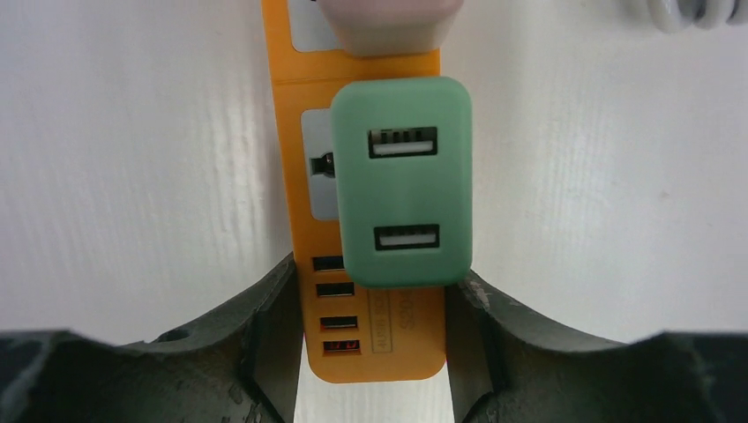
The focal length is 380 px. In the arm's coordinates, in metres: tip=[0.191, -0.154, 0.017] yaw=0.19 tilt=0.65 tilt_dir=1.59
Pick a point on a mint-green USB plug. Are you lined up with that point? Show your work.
Mint-green USB plug: at (406, 181)
Where the gripper would land, going straight down: (375, 260)
Gap right in the image: about 0.000 m
Gap up in the image: about 0.040 m
Image right, in the arm's axes = (cos(yaw), sin(yaw)) = (cos(0.19), sin(0.19)) = (0.982, 0.189)
Image up, in the arm's axes = (-sin(yaw), cos(yaw)) = (-0.189, 0.982)
Move = gap right * image right + gap up * image up = 0.000 * (0.982, 0.189) + 0.040 * (-0.189, 0.982) = (-0.008, 0.039) m
Goal = tip + move = (0.191, -0.154) + (-0.008, 0.039) = (0.183, -0.115) m
Distance to move = sqrt((-0.008)^2 + 0.039^2) = 0.040 m
Lined up (within 0.02 m)? 0.040 >= 0.02, so no
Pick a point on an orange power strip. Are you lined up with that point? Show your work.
Orange power strip: at (379, 344)
Where the gripper would land, going straight down: (375, 260)
Gap right in the image: about -0.002 m
Gap up in the image: about -0.018 m
Image right, in the arm's axes = (cos(yaw), sin(yaw)) = (cos(0.19), sin(0.19)) = (0.982, 0.189)
Image up, in the arm's axes = (-sin(yaw), cos(yaw)) = (-0.189, 0.982)
Move = gap right * image right + gap up * image up = -0.002 * (0.982, 0.189) + (-0.018) * (-0.189, 0.982) = (0.001, -0.018) m
Goal = tip + move = (0.191, -0.154) + (0.001, -0.018) = (0.192, -0.172) m
Distance to move = sqrt(0.001^2 + (-0.018)^2) = 0.018 m
Lined up (within 0.02 m)? 0.018 < 0.02, so yes
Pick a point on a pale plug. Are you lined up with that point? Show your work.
Pale plug: at (388, 22)
Where the gripper would land, going straight down: (375, 260)
Gap right in the image: about -0.004 m
Gap up in the image: about 0.073 m
Image right, in the arm's axes = (cos(yaw), sin(yaw)) = (cos(0.19), sin(0.19)) = (0.982, 0.189)
Image up, in the arm's axes = (-sin(yaw), cos(yaw)) = (-0.189, 0.982)
Move = gap right * image right + gap up * image up = -0.004 * (0.982, 0.189) + 0.073 * (-0.189, 0.982) = (-0.018, 0.071) m
Goal = tip + move = (0.191, -0.154) + (-0.018, 0.071) = (0.173, -0.083) m
Distance to move = sqrt((-0.018)^2 + 0.071^2) = 0.073 m
Lined up (within 0.02 m)? 0.073 >= 0.02, so no
